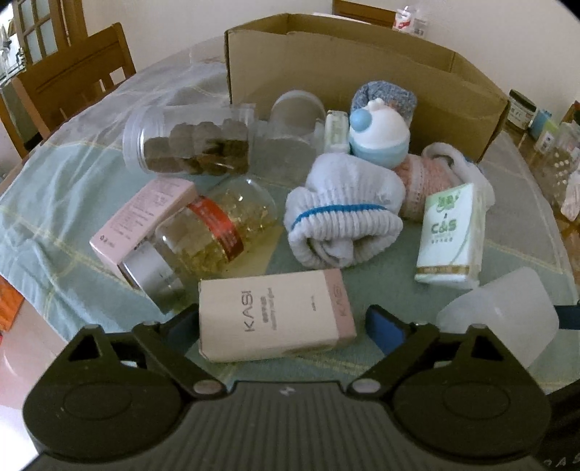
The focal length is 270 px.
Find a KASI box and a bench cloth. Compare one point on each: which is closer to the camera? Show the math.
KASI box: pixel (275, 314), depth ≈ 12.8 cm
Bench cloth: pixel (381, 268), depth ≈ 17.6 cm
Depths: 12.8 < 17.6
Closer to the camera: KASI box
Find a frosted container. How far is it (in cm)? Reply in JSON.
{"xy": [504, 315], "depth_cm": 11.1}
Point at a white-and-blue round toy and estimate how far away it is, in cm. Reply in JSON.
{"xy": [381, 137], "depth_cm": 16.1}
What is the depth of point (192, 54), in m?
0.49
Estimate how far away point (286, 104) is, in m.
0.23
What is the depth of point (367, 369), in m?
0.14
